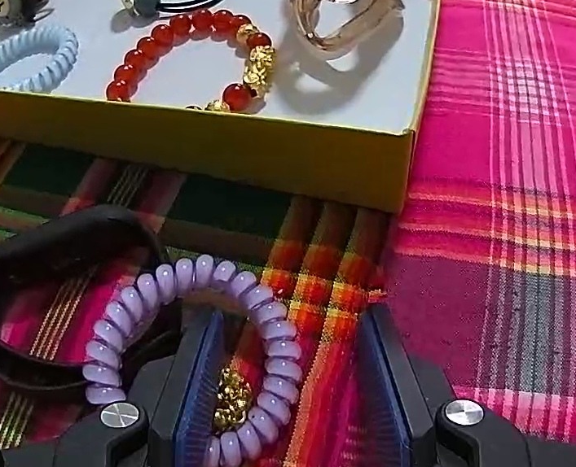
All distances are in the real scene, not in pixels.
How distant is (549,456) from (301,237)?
9.4cm

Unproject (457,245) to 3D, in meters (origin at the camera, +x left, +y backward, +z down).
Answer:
(-0.049, -0.140, 0.004)

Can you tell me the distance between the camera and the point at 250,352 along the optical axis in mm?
129

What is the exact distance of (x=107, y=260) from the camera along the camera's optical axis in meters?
0.15

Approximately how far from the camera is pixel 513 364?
0.392 ft

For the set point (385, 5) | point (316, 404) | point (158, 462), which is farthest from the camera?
point (385, 5)

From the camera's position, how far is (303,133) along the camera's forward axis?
128mm

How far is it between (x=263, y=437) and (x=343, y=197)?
7.3 cm

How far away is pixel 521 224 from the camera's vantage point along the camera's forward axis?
5.59 inches

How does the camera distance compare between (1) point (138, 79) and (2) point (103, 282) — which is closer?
(2) point (103, 282)

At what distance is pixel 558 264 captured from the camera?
0.13 metres

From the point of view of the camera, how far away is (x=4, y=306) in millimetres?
139

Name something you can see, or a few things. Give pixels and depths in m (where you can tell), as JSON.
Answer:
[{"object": "yellow tray", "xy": [356, 169], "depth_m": 0.135}, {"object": "purple coil hair tie", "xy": [275, 346]}, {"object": "black band", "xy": [63, 299]}]

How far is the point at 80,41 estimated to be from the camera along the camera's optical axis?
21.3cm

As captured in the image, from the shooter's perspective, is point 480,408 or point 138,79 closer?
point 480,408

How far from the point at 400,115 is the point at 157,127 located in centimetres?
8.2

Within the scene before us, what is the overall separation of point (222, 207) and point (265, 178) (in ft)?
0.05

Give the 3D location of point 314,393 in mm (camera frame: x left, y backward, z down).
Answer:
(-6, -121, 40)
